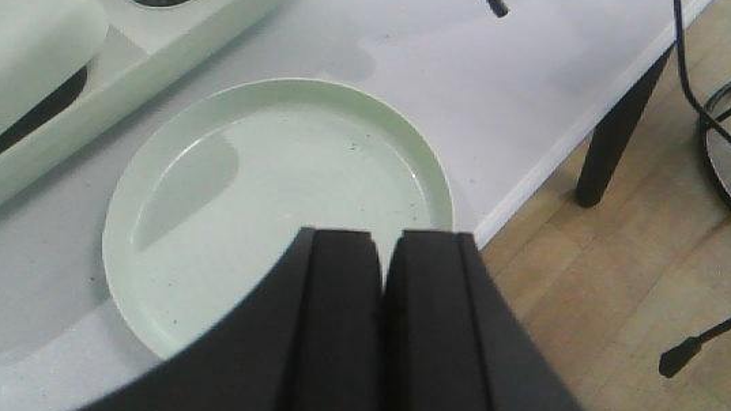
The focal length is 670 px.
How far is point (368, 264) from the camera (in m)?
0.103
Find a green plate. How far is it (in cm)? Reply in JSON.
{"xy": [272, 157], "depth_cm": 39.9}
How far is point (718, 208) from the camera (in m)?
1.354
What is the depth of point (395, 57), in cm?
45.6
